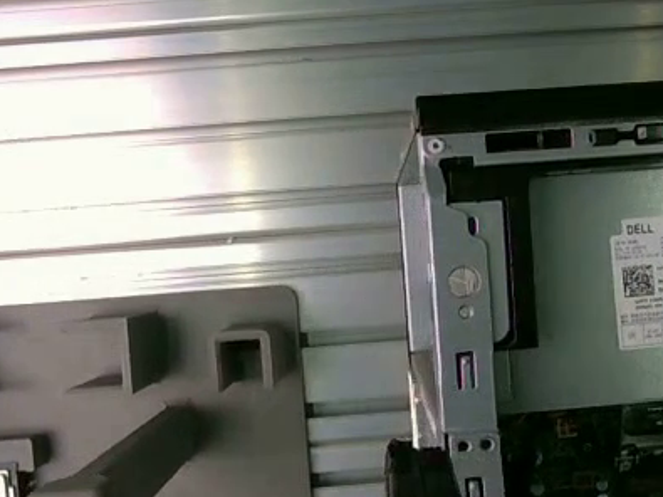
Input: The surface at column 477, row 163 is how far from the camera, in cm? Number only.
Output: 20
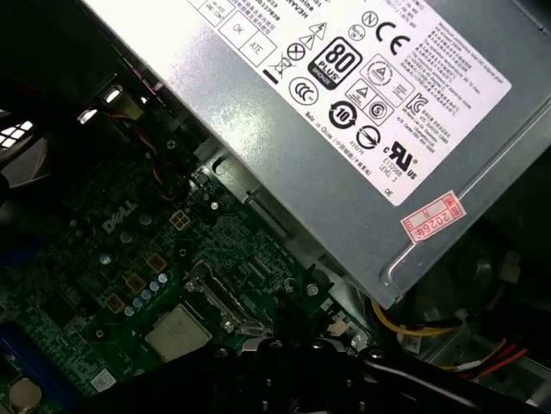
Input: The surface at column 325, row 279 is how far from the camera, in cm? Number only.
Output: 23
